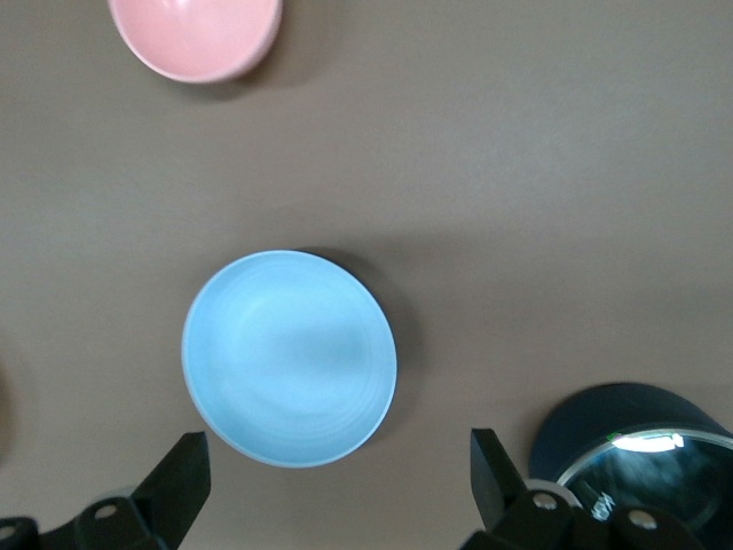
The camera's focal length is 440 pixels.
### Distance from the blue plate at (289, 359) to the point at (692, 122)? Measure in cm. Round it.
39 centimetres.

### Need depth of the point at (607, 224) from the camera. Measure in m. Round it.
0.35 metres.

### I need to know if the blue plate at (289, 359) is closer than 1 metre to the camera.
Yes.

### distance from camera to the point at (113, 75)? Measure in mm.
409 millimetres.

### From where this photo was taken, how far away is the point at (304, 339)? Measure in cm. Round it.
42 centimetres.

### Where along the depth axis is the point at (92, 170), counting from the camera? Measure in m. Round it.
0.43 metres.

